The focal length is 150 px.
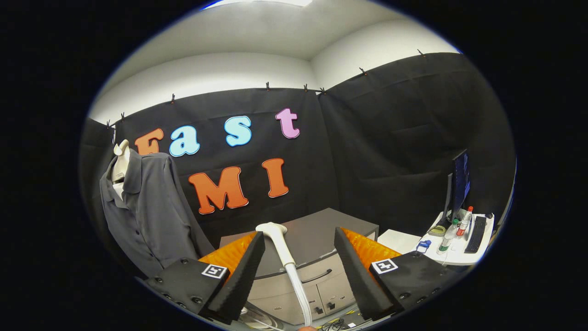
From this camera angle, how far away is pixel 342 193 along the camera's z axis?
1.344 m

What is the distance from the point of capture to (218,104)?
97.3 centimetres

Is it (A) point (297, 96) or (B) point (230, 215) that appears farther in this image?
(A) point (297, 96)

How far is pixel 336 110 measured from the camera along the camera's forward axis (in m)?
1.317

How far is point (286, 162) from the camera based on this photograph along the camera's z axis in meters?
1.220

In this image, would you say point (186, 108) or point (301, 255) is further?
point (186, 108)

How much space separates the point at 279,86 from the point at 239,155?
1.111 metres

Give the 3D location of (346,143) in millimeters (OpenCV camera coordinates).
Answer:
(428, -286, 1274)

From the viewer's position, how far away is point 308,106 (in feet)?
4.523

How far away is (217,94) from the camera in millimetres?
971

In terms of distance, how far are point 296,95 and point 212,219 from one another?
4.781ft

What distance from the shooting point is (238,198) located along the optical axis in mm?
1005

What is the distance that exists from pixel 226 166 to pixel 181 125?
0.541 m

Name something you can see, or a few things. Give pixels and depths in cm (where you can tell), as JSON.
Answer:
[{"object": "side worktop", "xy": [455, 255]}, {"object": "ceiling lamp", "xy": [271, 2]}, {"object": "walls", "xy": [229, 69], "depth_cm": 121.1}]

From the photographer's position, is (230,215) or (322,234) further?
(230,215)

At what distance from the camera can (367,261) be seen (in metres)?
0.080

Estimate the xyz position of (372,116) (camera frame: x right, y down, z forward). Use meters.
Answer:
(0.593, -0.501, 1.026)

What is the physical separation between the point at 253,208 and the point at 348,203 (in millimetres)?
828
